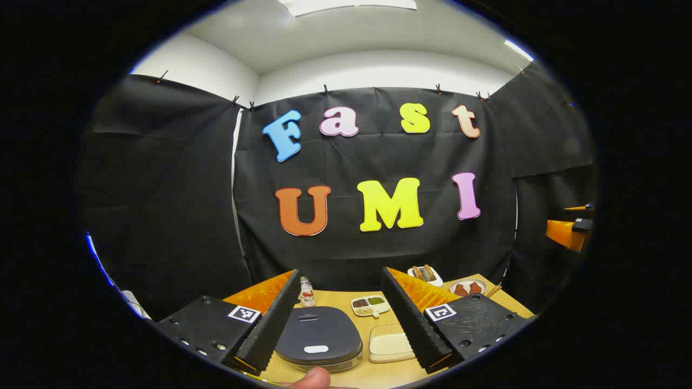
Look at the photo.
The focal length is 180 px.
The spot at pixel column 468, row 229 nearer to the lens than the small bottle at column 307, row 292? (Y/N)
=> N
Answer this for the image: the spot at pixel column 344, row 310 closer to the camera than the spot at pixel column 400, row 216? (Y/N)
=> Y
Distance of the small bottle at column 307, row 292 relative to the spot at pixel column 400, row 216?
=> roughly 590 millimeters
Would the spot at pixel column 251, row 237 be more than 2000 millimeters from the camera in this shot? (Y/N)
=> N
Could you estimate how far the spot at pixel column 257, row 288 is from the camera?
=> roughly 95 millimeters
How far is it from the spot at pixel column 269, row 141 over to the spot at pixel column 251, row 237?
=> roughly 679 millimeters
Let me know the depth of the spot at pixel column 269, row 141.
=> roughly 951 millimeters
